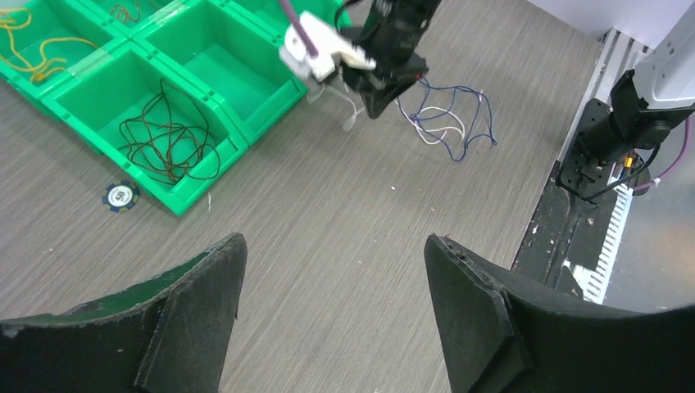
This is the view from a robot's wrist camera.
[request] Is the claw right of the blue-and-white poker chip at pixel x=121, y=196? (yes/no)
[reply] yes
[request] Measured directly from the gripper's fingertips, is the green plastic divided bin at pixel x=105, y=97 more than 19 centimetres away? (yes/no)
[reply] yes
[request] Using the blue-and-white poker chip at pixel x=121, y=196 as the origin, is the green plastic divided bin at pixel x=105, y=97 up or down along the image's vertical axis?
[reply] up
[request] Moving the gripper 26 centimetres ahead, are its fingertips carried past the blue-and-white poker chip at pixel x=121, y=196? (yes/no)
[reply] yes
